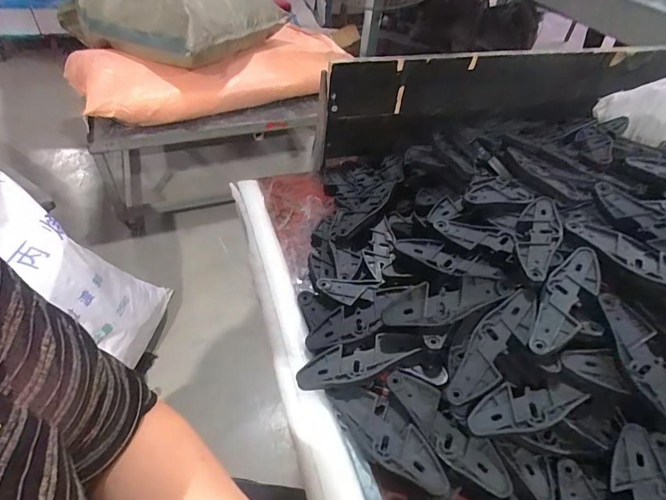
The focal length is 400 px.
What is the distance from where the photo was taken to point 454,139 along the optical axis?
56.7 cm

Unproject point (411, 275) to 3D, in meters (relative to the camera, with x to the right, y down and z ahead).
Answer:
(0.081, 0.026, 0.416)

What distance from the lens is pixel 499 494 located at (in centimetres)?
32.5

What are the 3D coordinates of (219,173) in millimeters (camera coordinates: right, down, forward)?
(-464, -310, 1636)

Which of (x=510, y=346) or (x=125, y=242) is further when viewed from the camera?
(x=125, y=242)

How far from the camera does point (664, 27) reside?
0.92 m

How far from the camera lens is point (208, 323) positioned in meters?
1.25

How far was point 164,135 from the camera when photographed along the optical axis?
128.8 cm

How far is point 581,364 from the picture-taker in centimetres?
35.4

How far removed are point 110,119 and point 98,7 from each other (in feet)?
1.28

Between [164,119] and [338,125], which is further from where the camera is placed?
[164,119]

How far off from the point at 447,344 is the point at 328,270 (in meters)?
0.16

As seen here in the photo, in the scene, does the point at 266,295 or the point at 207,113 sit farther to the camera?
the point at 207,113

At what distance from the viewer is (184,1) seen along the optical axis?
1187 mm

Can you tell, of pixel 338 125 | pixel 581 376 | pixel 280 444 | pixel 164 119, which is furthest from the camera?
pixel 164 119

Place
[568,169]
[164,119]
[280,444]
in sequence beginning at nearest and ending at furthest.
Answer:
[568,169] < [280,444] < [164,119]

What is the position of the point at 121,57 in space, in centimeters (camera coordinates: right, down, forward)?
(-64.7, -58.9, 122.0)

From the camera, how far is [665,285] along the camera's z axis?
0.36 meters

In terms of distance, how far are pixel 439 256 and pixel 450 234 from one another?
2.9 centimetres

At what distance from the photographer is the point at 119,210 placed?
1.48 metres

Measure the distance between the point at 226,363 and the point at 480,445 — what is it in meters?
0.94

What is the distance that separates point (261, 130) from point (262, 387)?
2.715ft

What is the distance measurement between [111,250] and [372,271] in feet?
4.05
